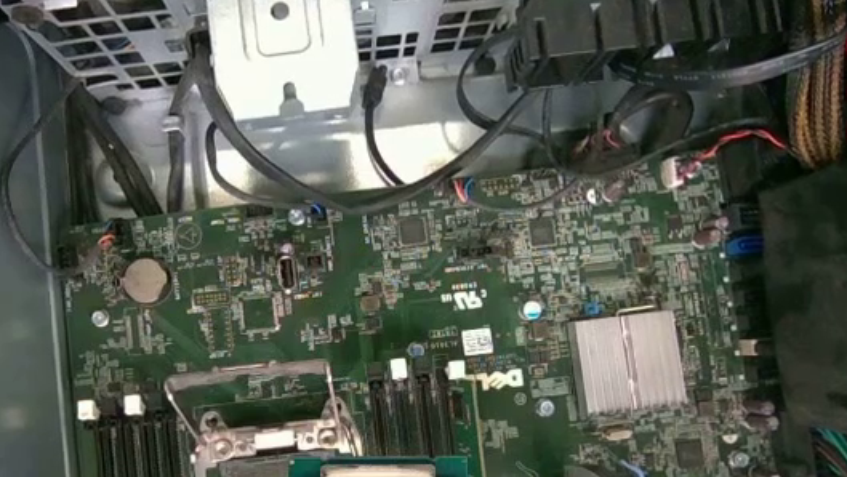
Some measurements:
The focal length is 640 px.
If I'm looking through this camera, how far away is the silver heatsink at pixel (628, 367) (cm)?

27.4 cm.

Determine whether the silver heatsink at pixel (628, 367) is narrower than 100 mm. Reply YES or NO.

YES

